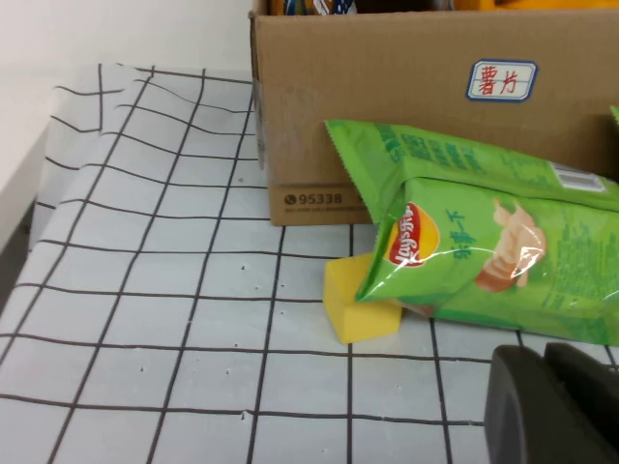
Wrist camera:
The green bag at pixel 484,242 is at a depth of 29 cm.
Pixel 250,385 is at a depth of 32 cm.
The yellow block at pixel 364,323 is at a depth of 33 cm.
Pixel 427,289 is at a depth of 28 cm.
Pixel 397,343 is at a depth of 34 cm.
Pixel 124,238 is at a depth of 42 cm.
